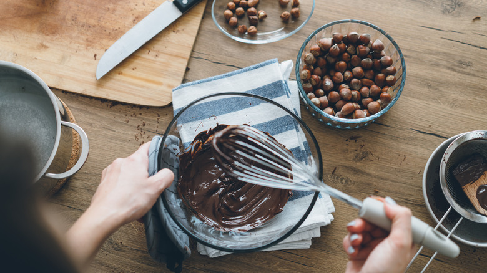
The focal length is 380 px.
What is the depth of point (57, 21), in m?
0.578
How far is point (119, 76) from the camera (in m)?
0.562
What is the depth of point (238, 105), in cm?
51.7
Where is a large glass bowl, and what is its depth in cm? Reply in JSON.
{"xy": [275, 128], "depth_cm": 51.5}
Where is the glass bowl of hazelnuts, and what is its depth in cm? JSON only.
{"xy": [350, 73], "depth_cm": 52.8}
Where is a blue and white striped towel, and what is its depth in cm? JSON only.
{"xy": [260, 117], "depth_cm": 51.6}
